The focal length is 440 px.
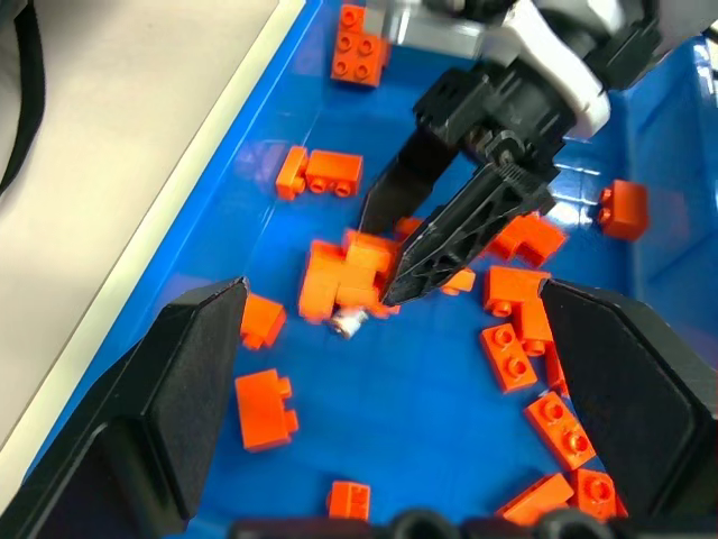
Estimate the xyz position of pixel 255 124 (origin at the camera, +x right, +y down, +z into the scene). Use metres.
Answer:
(-0.050, -0.072, 0.215)

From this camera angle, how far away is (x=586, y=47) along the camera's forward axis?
16.6 centimetres

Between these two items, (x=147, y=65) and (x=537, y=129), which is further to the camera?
(x=147, y=65)

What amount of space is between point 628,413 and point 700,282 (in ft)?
0.502

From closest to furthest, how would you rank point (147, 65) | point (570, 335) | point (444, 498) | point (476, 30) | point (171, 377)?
point (171, 377) → point (570, 335) → point (476, 30) → point (444, 498) → point (147, 65)

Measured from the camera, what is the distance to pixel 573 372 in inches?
3.40

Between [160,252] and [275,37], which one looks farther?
[275,37]

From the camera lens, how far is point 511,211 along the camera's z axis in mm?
169

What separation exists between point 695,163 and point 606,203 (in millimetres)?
45

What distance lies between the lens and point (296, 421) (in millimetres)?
194

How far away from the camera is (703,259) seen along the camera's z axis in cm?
18.5

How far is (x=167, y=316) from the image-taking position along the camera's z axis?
2.98 inches

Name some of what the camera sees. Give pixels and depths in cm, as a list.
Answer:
- battery [347,325]: 20.3 cm

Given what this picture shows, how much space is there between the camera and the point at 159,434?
2.38 inches

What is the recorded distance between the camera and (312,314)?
197 mm

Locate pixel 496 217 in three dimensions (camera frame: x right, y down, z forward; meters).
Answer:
(0.053, -0.021, 0.170)

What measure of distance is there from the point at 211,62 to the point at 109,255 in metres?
0.170

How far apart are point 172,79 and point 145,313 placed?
22.4 cm
